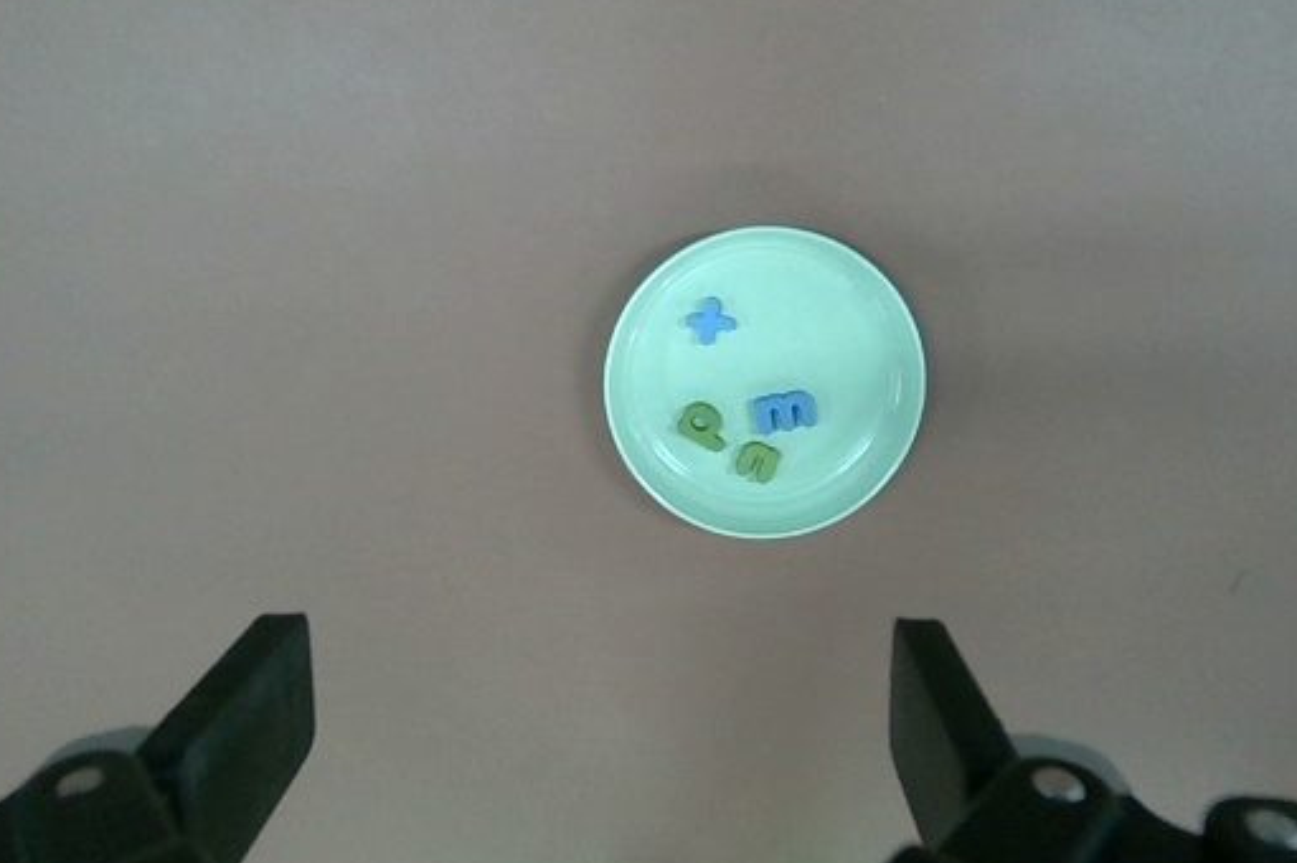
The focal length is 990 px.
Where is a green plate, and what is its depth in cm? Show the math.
Location: (765, 366)
Edges: (605, 382), (925, 382)
Size in pixels = 925 − 605 = 320 px
True size ≈ 19.9 cm
Depth = focal length × true size / size in pixels = 990 × 19.9 / 320 = 61.6 cm
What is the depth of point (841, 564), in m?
0.66
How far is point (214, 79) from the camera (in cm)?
60.5
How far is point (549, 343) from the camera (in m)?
0.64
